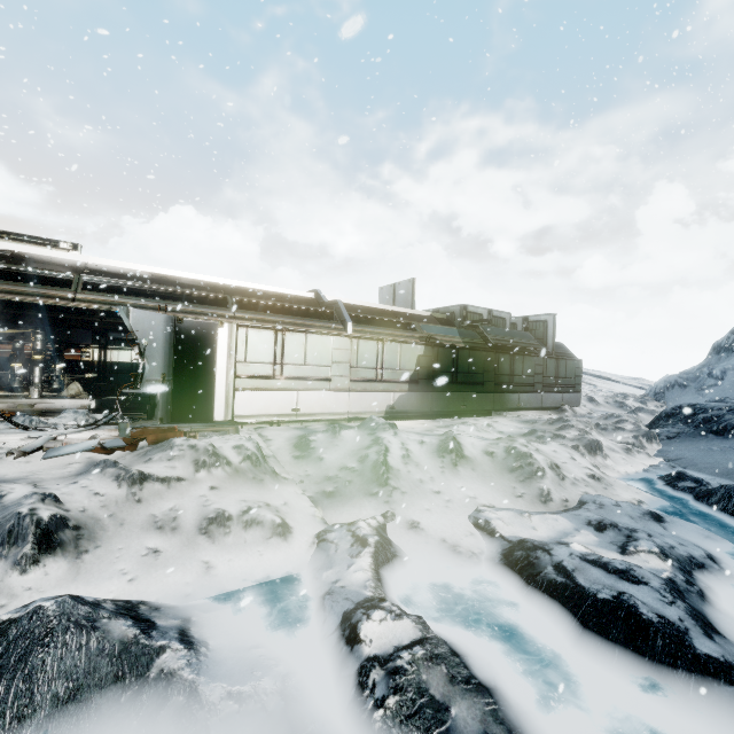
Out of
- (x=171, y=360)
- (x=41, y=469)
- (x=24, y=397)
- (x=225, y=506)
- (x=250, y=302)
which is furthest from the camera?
(x=24, y=397)

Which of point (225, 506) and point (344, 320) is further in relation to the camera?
point (344, 320)

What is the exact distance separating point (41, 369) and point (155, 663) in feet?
46.5

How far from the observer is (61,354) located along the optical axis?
1342 centimetres

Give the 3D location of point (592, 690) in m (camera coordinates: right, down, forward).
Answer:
(2.19, 3.15, 3.56)

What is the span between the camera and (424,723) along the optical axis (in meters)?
2.81

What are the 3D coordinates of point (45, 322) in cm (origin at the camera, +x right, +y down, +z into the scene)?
(-1192, -164, 1359)

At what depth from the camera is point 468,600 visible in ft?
15.7

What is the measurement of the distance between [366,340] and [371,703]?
1002cm

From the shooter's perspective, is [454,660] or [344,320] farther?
[344,320]

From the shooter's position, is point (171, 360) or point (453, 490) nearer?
point (453, 490)

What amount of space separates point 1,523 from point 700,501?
12.8m

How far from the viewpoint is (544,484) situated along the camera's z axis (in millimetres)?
8188

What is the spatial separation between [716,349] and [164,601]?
40964mm

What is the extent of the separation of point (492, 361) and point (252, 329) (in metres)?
10.3

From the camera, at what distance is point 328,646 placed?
3758 mm

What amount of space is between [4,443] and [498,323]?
18.6 meters

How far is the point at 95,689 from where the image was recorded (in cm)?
298

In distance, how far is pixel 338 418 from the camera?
11828mm

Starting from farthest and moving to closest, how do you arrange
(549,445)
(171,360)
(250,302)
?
(250,302) → (549,445) → (171,360)

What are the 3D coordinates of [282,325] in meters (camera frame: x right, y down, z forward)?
(-2.56, -1.27, 11.13)

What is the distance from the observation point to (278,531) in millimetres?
5555

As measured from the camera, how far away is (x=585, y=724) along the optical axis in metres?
3.25
